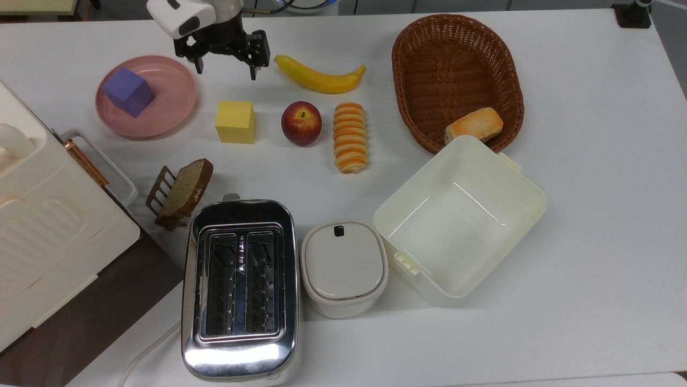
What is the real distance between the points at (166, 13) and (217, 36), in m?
0.09
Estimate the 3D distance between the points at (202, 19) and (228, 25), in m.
0.05
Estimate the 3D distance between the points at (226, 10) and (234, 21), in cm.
3.9
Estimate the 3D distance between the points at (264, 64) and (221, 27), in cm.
11.7
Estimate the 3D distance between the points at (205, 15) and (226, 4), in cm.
3.3
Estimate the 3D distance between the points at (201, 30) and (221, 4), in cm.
7.1
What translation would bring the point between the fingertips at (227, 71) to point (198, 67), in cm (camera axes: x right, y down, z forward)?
-4.3, -0.1, -2.5
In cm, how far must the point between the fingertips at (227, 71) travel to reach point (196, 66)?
5.3
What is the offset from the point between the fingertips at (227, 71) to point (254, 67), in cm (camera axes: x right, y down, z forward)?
5.2, 0.0, -2.6
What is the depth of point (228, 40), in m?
0.72
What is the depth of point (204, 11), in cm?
64.1
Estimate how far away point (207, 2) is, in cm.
63.5
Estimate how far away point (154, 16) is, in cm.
64.0
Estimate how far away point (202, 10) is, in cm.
63.9
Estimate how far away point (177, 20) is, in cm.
63.3
